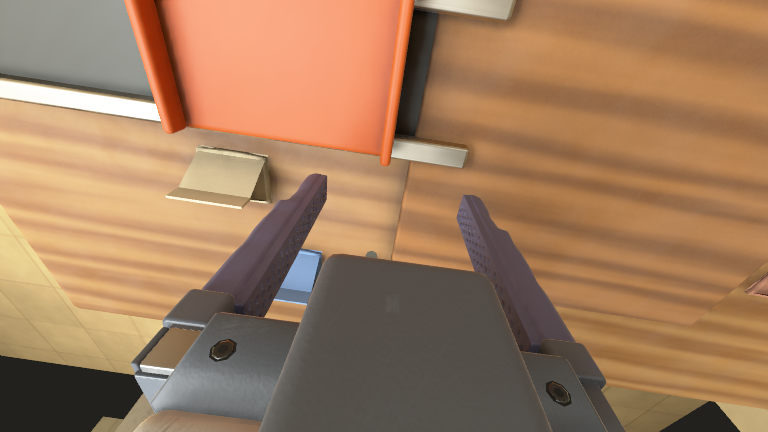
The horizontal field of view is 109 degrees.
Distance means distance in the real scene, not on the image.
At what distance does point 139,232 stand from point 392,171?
0.922 ft

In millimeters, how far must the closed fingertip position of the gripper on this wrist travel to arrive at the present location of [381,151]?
32

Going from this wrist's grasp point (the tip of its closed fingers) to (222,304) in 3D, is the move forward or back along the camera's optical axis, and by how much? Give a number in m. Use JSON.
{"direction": "back", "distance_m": 0.096}

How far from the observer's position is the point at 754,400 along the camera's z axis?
14.83 inches

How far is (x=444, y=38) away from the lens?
0.169m

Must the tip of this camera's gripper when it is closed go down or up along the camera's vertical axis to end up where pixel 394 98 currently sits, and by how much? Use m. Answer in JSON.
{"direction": "up", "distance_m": 0.056}

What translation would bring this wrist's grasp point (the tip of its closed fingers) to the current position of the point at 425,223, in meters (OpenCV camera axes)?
(0.031, 0.018, 0.075)

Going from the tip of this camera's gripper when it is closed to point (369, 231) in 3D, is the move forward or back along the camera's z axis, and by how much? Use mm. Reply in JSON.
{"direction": "forward", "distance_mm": 104}

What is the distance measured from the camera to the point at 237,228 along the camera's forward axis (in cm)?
28.3

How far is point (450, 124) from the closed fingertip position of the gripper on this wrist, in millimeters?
73

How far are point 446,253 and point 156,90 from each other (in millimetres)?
243

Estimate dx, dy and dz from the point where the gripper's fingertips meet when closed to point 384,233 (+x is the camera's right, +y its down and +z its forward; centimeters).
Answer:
(-0.5, 2.9, 10.4)

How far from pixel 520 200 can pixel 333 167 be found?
0.517 ft

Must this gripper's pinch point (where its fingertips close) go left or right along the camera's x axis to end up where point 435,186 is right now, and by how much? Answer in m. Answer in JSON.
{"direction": "right", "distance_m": 0.036}

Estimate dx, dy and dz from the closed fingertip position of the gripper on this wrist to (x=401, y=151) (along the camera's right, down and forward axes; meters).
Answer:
(0.007, -0.035, 0.031)

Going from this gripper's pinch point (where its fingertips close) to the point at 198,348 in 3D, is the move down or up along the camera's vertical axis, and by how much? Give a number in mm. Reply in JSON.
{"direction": "down", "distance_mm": 37}

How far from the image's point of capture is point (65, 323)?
1.724 m

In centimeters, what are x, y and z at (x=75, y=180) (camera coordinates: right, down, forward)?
(-29.7, -3.4, 26.6)

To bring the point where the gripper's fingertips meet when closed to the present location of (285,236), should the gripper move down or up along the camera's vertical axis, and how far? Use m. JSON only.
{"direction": "down", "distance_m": 0.019}

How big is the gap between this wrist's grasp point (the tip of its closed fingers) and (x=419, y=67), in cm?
8.9
